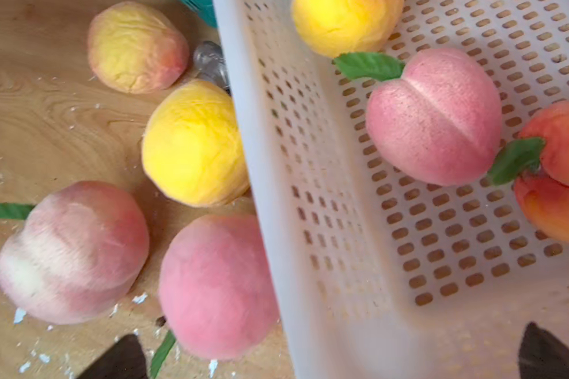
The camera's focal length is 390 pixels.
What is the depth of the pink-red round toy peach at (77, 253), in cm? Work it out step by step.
Physical span: about 7.4 cm
Edge pixels: (30, 213), (125, 294)
Span in the image = sqrt((125 - 30)^2 + (294 - 213)^2) = 125 px
Depth = focal length * physical span / span in the image = 390 * 7.4 / 125 = 23.1 cm
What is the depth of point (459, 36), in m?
0.288
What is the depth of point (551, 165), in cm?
19.7
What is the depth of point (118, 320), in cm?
26.8
